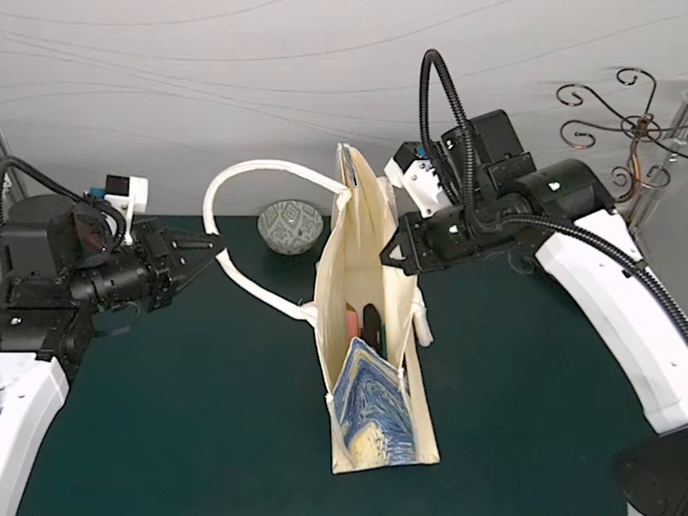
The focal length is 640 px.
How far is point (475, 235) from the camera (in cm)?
64.5
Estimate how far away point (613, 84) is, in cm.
96.5
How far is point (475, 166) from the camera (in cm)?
61.9
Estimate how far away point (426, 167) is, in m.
0.711
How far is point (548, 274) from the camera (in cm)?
55.7
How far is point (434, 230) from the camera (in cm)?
68.0
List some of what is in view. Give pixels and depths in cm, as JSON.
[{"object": "copper jewelry stand black base", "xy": [646, 126], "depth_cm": 91.2}]
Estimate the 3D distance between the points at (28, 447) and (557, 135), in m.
0.763
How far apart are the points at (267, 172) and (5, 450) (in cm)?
41.8
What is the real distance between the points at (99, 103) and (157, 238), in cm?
52.2
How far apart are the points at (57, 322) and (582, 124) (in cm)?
74.8
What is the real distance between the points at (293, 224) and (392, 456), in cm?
49.4
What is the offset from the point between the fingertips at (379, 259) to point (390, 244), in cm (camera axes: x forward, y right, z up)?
-3.1, 0.9, 1.7
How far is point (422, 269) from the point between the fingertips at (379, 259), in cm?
11.2
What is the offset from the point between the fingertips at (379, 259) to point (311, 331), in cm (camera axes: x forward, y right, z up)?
-8.5, -8.4, -8.1
